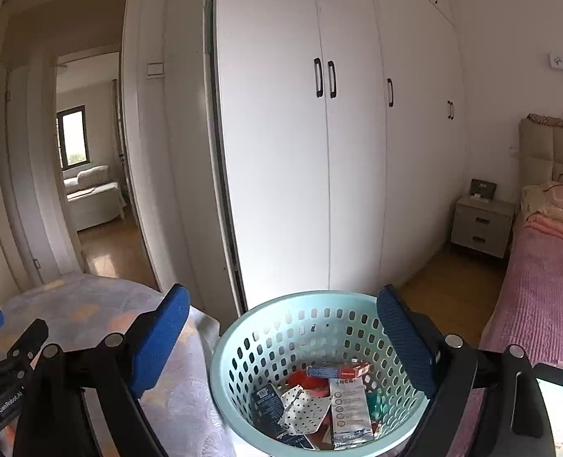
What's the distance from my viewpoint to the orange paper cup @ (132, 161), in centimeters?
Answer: Not in frame
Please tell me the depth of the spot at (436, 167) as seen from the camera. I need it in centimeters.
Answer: 131
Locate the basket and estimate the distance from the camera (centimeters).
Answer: (244, 349), 32 cm
